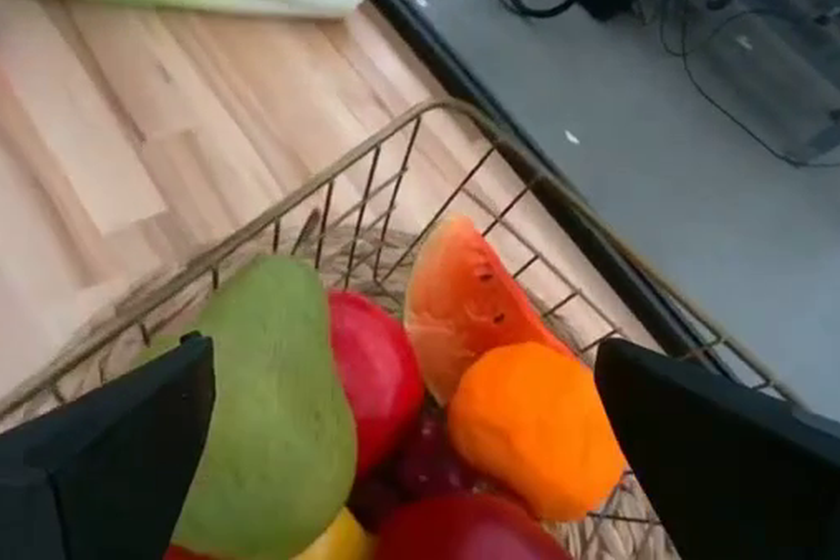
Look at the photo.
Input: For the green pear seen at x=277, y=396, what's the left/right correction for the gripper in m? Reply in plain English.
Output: Compared with the fingertips, the green pear seen at x=277, y=396 sits off to the side by 0.035 metres to the left.
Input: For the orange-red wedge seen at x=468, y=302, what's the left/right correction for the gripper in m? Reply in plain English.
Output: Compared with the fingertips, the orange-red wedge seen at x=468, y=302 sits off to the side by 0.039 metres to the right.
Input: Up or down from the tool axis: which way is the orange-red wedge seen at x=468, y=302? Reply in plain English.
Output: In the gripper's frame, the vertical direction toward the orange-red wedge seen at x=468, y=302 is down.
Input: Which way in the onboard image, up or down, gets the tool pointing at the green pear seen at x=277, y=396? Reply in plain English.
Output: For pointing at the green pear seen at x=277, y=396, the required shift in the wrist image is down.
